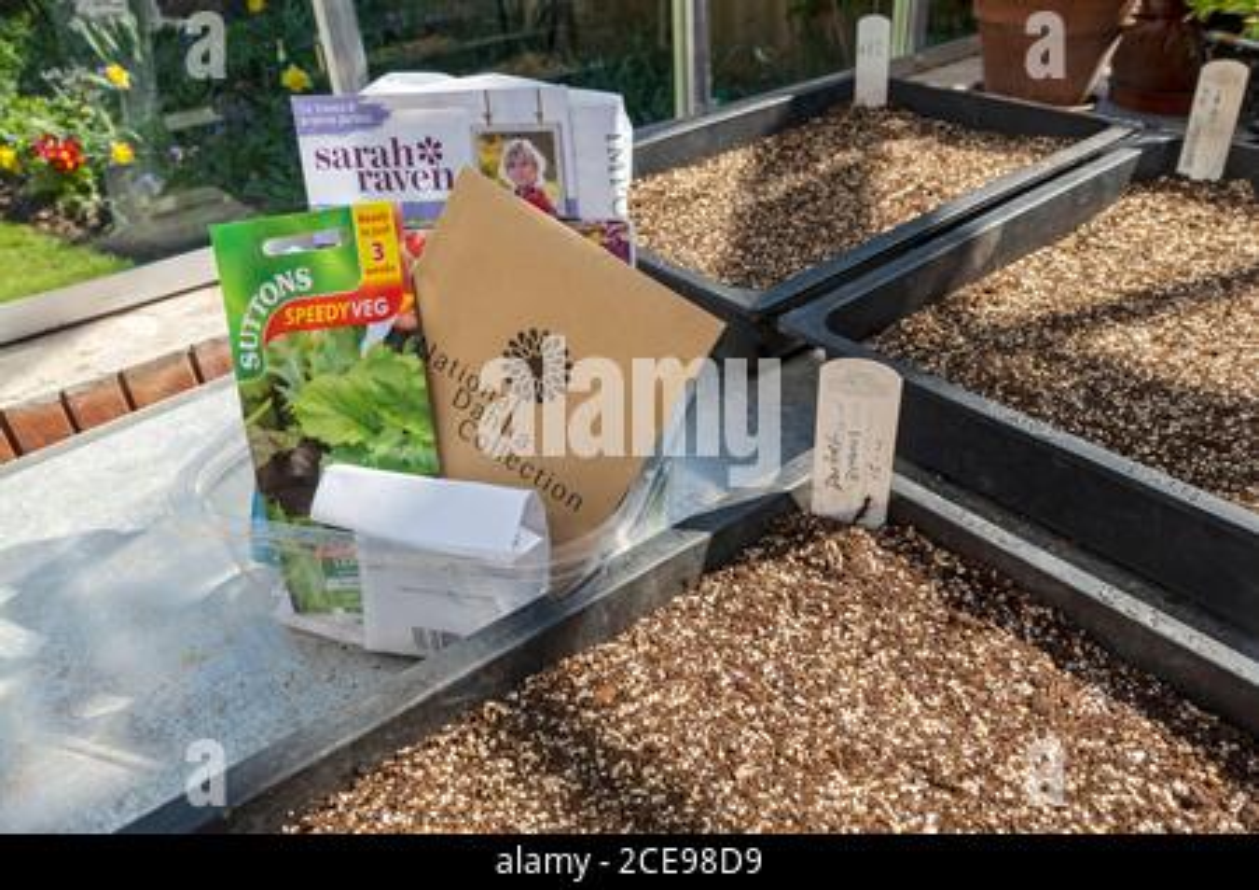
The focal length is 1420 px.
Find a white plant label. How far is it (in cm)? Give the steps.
Position in the image: (854, 440)
Edge pixels: (851, 521), (860, 359)
Span in pixels = √((860 − 851)² + (521 − 359)²) = 162 px
True span ≈ 6.0 cm
Distance = focal length × true span ÷ span in pixels = 1420 × 6.0 ÷ 162 = 52.6 cm
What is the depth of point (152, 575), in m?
0.602
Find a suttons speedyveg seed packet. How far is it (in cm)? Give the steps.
Position in the image: (323, 370)
Edge pixels: (317, 211), (331, 611)
Span in pixels = √((331 − 317)² + (611 − 211)²) = 400 px
True span ≈ 14.3 cm
Distance = focal length × true span ÷ span in pixels = 1420 × 14.3 ÷ 400 = 50.8 cm
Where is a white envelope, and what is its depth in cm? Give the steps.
Position in the image: (435, 552)
Edge pixels: (311, 516), (546, 583)
Span in pixels = √((546 − 311)² + (583 − 516)²) = 244 px
True span ≈ 8.6 cm
Distance = focal length × true span ÷ span in pixels = 1420 × 8.6 ÷ 244 = 50.0 cm
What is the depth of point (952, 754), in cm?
47.2
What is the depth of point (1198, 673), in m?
0.476
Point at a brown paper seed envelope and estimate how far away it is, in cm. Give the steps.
Position in the image: (524, 320)
Edge pixels: (460, 174), (619, 505)
Span in pixels = √((619 − 460)² + (505 − 174)²) = 367 px
True span ≈ 13.1 cm
Distance = focal length × true span ÷ span in pixels = 1420 × 13.1 ÷ 367 = 50.7 cm
